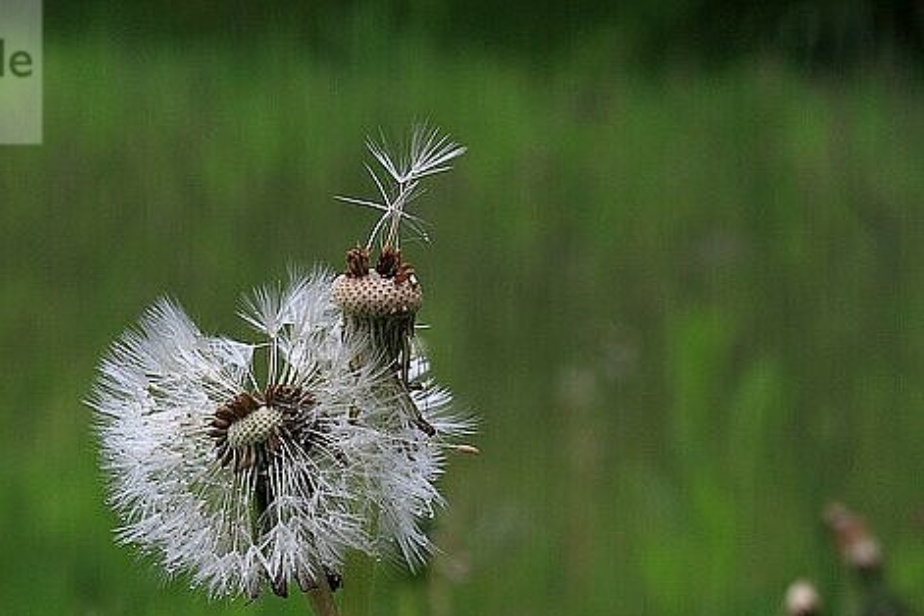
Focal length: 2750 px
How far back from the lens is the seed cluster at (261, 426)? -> 34 cm
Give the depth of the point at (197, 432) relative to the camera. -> 35 cm
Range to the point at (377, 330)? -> 33 cm
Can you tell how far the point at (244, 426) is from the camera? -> 34 cm
